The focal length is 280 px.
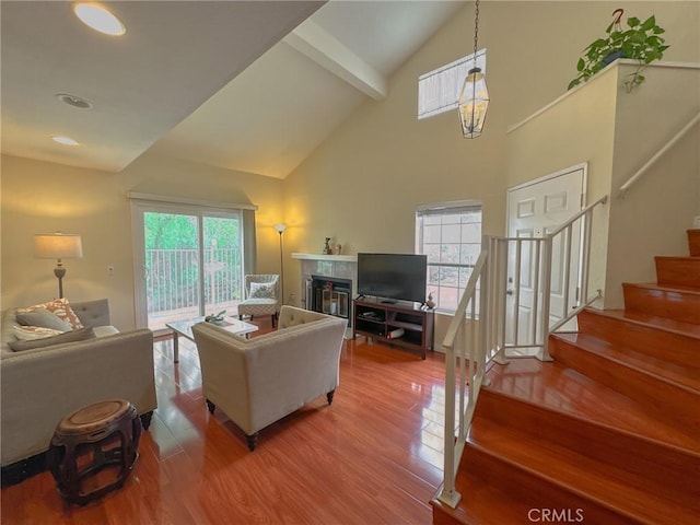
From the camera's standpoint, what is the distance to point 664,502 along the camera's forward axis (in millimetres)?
1091

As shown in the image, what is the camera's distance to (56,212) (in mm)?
3596

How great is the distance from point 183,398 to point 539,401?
2.82m

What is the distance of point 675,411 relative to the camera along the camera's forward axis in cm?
127

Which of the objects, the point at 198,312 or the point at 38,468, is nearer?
the point at 38,468

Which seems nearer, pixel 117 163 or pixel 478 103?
pixel 478 103

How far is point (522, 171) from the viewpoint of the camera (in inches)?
110

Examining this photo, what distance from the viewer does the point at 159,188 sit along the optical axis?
14.2 ft

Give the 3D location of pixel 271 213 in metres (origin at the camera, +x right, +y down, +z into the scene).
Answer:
(-1.61, -1.00, 5.77)

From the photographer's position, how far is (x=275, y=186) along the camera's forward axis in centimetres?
580

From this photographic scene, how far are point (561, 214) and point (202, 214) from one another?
16.4 feet

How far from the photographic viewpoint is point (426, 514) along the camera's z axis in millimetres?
1479

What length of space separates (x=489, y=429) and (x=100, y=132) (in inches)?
150

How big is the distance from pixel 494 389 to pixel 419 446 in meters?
0.77

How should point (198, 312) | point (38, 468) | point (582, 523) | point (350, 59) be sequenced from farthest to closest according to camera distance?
point (198, 312), point (350, 59), point (38, 468), point (582, 523)

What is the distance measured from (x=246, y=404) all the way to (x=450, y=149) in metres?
3.49

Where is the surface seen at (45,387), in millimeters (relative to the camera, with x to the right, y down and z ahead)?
(-1833, 754, 1681)

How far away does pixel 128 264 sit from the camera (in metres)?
4.14

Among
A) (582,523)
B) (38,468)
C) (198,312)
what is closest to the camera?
(582,523)

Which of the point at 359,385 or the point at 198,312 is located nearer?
the point at 359,385

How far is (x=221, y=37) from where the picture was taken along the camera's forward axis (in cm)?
136

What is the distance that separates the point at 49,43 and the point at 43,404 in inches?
78.6

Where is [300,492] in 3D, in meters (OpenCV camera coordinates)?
(-0.29, 1.33, 1.62)
